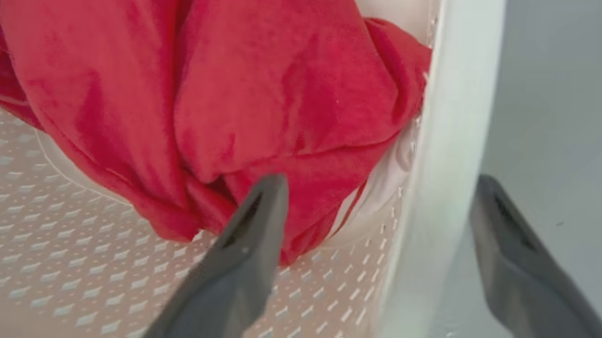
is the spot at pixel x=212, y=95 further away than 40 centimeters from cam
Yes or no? No.
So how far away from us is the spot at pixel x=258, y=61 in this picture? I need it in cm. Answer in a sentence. In this image, the depth of the spot at pixel x=258, y=61 is roughly 20.1 centimeters.
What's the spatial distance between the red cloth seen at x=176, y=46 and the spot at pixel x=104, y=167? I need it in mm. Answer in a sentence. The distance of the red cloth seen at x=176, y=46 from the spot at pixel x=104, y=167 is about 68 millimeters.
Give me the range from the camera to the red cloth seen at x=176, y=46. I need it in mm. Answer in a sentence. The red cloth seen at x=176, y=46 has a depth from the camera of 216 millimeters.
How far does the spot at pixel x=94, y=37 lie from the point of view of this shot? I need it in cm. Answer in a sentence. The spot at pixel x=94, y=37 sits 22.3 centimeters from the camera.
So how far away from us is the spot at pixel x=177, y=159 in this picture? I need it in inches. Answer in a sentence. The range from the camera to the spot at pixel x=177, y=159 is 9.2 inches.
